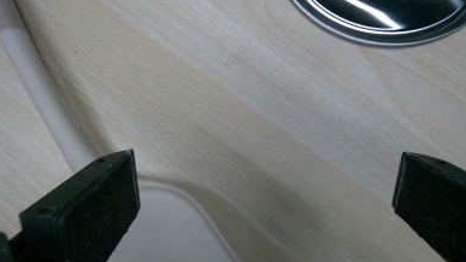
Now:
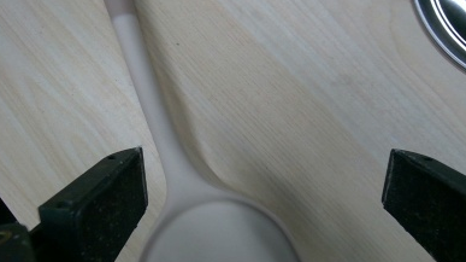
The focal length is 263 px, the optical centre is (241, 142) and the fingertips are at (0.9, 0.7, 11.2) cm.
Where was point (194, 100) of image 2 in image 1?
[99, 102]
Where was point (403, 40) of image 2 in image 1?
[279, 16]
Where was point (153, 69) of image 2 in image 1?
[54, 79]
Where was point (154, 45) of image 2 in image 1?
[52, 56]
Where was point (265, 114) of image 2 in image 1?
[168, 102]
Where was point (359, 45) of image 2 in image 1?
[242, 26]
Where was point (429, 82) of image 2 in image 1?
[307, 48]
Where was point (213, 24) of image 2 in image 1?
[108, 29]
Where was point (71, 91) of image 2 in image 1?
out of view
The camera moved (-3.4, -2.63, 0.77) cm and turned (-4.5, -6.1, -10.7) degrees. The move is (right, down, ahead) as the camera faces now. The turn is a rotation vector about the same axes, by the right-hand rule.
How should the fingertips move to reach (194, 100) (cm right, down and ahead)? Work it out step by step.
In image 1: (99, 102)
Lens distortion: small
With the camera's turn undone = (99, 102) rotated by (4.5, 6.1, 10.7) degrees = (142, 61)
Shift in x = 142 - 194 = -52 px
Pixels from centre = 142 - 241 = -99 px
Depth = (focal length × move right - pixels from centre × move ahead) / shift = (263 × (-3.4) - (-99) × 0.77) / (-52) = (-894.2 - (-76.23)) / (-52) = -817.97 / (-52) = 15.7 cm
Right of the camera = (x - centre x) × depth / focal length = (194 - 241) × 15.7 / 263 = -2.8 cm
Down from the camera = (y - centre y) × depth / focal length = (100 - 142) × 15.7 / 263 = -2.5 cm
Offset = (right, down, depth) - fingertips = (-2.8, -2.5, 15.7) - (0.9, 0.7, 11.2) = (-3.7, -3.2, 4.5) cm
Between the fingers? no
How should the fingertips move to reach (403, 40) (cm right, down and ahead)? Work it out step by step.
In image 1: (279, 16)
Lens distortion: small
With the camera's turn undone = (279, 16) rotated by (4.5, 6.1, 10.7) degrees = (337, -1)
Shift in x = 337 - 403 = -66 px
Pixels from centre = 337 - 241 = 96 px
Depth = (focal length × move right - pixels from centre × move ahead) / shift = (263 × (-3.4) - 96 × 0.77) / (-66) = (-894.2 - 73.92) / (-66) = -968.12 / (-66) = 14.7 cm
Right of the camera = (x - centre x) × depth / focal length = (403 - 241) × 14.7 / 263 = 9.1 cm
Down from the camera = (y - centre y) × depth / focal length = (40 - 142) × 14.7 / 263 = -5.7 cm
Offset = (right, down, depth) - fingertips = (9.1, -5.7, 14.7) - (0.9, 0.7, 11.2) = (8.2, -6.4, 3.5) cm
Between the fingers? no
